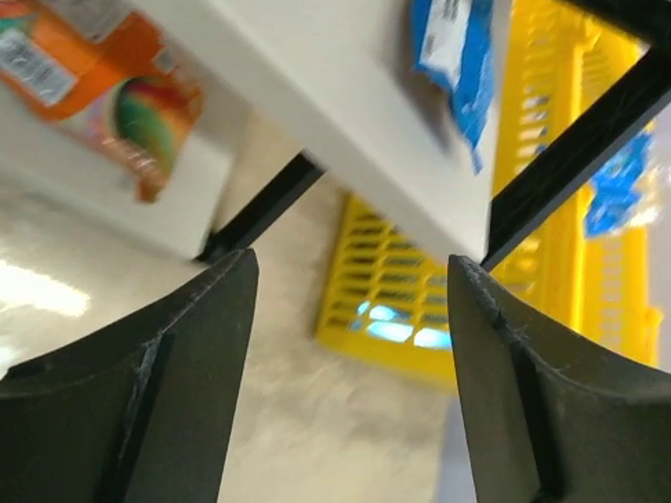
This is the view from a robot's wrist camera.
- the orange candy bag at (93, 68) forward distance from tips along the approach axis: 6 inches
- axial distance tip to the small blue candy bag at (452, 3): 4 inches
- fingertip-to-orange candy bag at (93, 68) lateral offset: left: 6 inches
- fingertip distance (the yellow basket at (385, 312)): 12 inches
- the small blue candy bag at (452, 3) side relative to gripper (left/right): right
